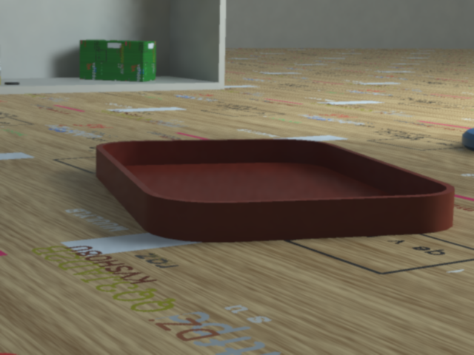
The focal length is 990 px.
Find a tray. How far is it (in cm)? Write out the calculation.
Position in the image: (268, 180)
Endpoints: (110, 192), (454, 187)
Size in pixels = √((454 − 110)² + (192 − 187)²) = 344 px
Real size ≈ 25.2 cm
Depth = focal length × real size / size in pixels = 990 × 25.2 / 344 = 72.5 cm
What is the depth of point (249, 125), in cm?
124.4
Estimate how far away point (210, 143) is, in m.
0.887
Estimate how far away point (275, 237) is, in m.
0.601
